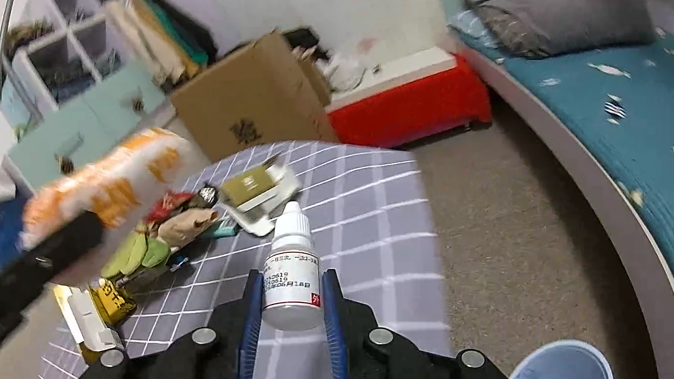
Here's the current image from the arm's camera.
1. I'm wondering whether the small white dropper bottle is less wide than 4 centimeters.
Yes
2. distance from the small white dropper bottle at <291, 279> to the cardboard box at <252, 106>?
~103.8 centimeters
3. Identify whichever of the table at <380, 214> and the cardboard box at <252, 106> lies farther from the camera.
The cardboard box
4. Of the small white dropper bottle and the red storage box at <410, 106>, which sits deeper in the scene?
The red storage box
